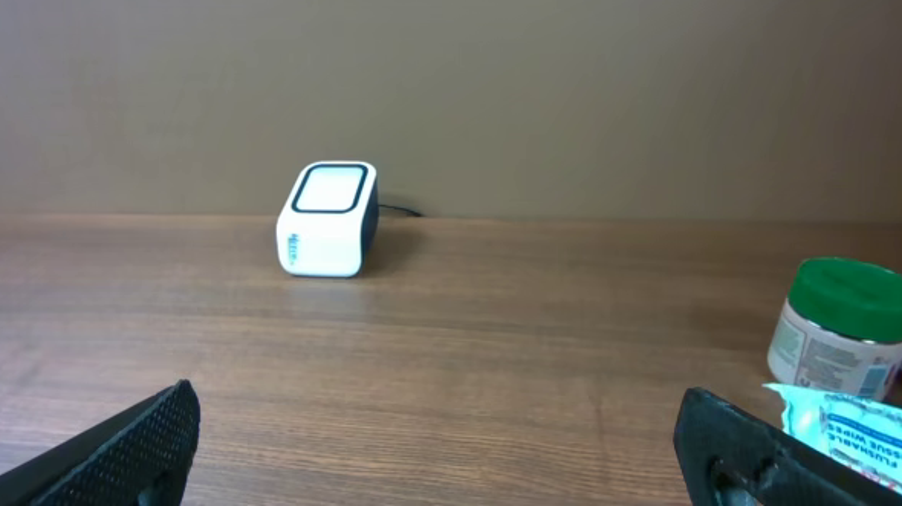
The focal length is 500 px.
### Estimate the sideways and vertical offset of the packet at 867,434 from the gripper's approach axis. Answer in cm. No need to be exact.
Go 24 cm to the right and 15 cm down.

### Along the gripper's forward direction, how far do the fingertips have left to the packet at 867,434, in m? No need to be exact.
0.13 m more.

